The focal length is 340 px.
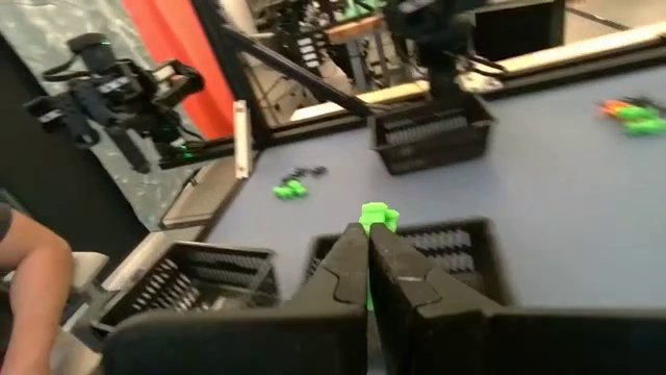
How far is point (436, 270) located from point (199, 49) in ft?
10.109

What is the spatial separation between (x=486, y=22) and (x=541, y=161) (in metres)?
2.211

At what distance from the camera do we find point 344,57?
6.618 ft

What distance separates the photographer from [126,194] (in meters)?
2.017

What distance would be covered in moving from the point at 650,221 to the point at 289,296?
1.078 ft

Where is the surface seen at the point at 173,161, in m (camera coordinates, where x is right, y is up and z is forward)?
(-0.358, 0.058, 0.764)

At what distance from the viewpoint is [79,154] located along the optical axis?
1824 mm

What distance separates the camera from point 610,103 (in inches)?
17.15

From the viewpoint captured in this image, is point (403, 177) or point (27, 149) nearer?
point (403, 177)

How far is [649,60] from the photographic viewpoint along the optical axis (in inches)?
19.33

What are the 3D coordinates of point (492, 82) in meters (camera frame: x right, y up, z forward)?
(0.272, 0.177, 0.571)

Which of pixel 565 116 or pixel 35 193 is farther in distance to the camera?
pixel 35 193

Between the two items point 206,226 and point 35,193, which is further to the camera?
point 35,193

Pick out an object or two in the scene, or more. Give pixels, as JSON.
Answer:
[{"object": "green trinket", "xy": [377, 218]}]

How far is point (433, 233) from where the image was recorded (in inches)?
11.29

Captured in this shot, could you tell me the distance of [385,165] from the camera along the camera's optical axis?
448 mm

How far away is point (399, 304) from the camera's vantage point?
71mm

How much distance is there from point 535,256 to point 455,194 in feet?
0.388
